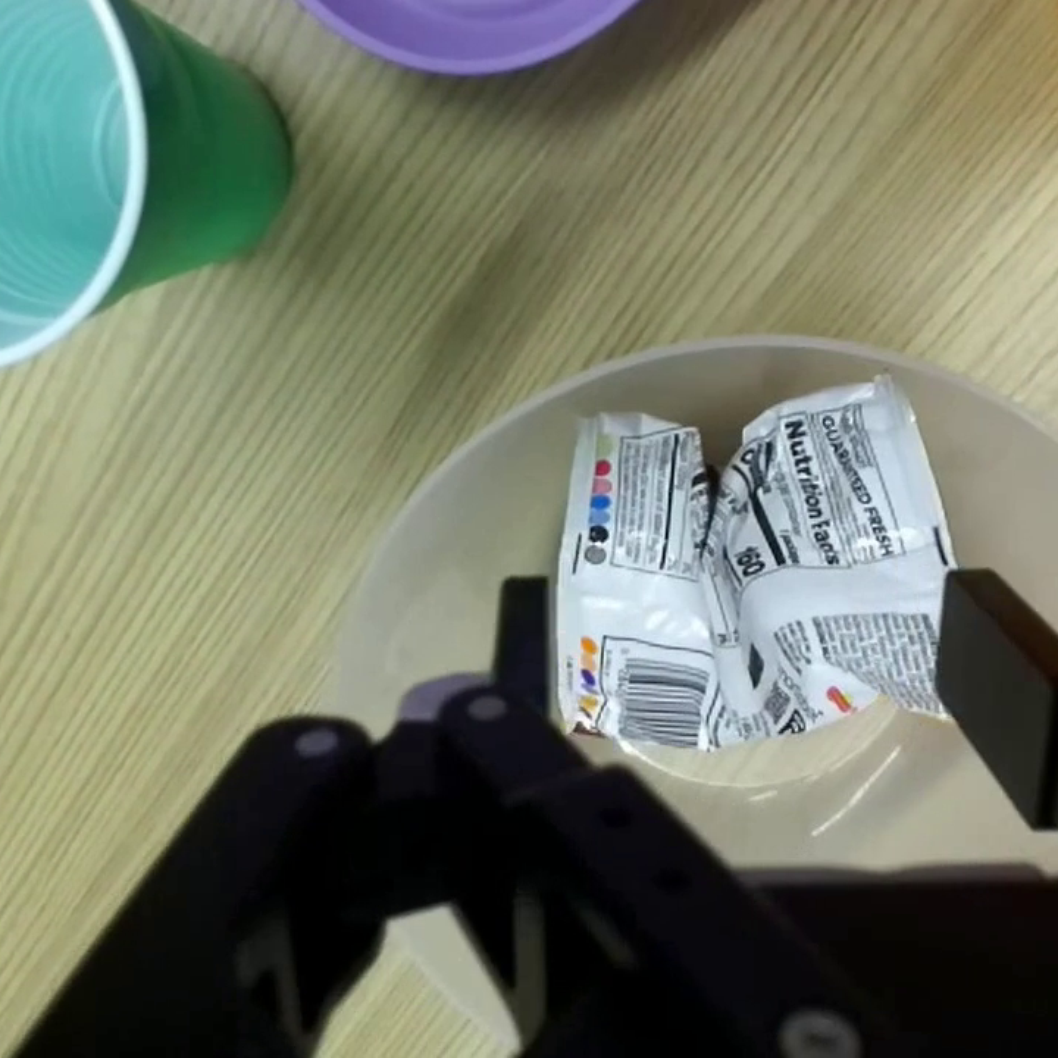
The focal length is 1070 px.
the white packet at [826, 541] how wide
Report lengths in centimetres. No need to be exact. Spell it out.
Six centimetres

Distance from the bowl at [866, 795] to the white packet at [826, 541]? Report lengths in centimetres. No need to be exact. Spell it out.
Eleven centimetres

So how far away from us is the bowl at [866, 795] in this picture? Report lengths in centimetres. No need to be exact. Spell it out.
Thirty-four centimetres

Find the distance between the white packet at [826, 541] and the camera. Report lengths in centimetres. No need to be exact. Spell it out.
Twenty-seven centimetres

